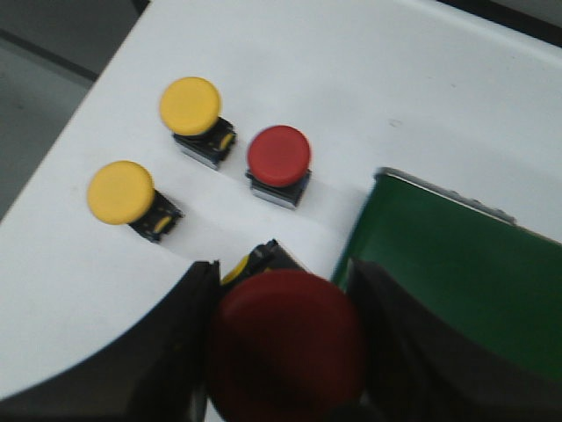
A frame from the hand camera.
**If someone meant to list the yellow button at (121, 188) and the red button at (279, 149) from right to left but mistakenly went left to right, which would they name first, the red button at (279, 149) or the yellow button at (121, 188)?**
the yellow button

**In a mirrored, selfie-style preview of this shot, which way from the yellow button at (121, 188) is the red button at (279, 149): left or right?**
left

